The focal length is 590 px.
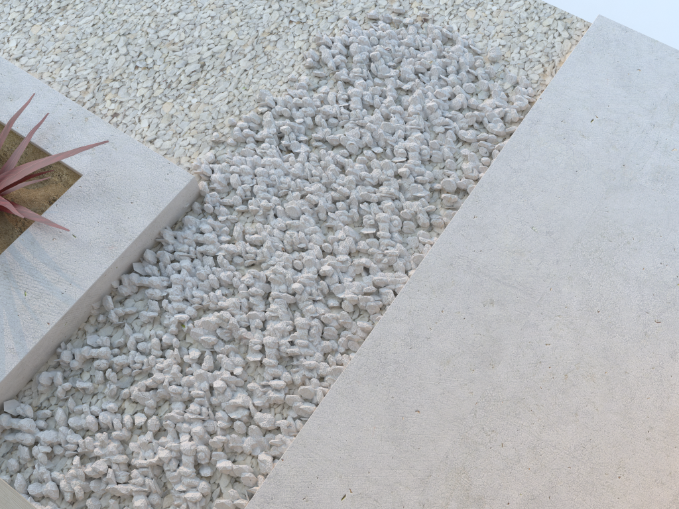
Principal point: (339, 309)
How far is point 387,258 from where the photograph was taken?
2.05 m

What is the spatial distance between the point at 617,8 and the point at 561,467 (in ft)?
9.75

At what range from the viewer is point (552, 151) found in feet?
7.20

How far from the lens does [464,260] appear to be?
79.4 inches

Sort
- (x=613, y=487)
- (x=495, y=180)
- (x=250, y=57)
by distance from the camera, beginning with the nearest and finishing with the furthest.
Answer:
(x=613, y=487) < (x=495, y=180) < (x=250, y=57)

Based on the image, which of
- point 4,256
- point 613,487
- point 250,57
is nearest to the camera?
point 613,487

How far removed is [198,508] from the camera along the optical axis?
5.66 ft

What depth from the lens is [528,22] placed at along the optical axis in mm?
2521

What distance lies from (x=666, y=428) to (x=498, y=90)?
1.40m

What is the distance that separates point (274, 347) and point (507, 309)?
0.78 m

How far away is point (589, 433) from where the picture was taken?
1.79 m

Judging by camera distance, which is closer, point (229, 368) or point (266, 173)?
point (229, 368)

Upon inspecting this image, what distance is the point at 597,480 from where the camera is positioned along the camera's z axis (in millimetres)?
1735

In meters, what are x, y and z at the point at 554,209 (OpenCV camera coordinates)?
(0.77, -0.36, 2.10)

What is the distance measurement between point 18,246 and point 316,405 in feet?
3.73

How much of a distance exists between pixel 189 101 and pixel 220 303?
3.02 feet

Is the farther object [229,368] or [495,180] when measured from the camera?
[495,180]

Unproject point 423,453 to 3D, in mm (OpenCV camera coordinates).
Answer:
(253, 434, 1765)

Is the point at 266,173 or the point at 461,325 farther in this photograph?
the point at 266,173

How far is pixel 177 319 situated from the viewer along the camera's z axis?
1946mm

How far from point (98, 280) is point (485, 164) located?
4.76 ft

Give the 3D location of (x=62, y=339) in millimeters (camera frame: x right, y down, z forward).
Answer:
(-916, 97, 1937)

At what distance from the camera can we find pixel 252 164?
2203 millimetres
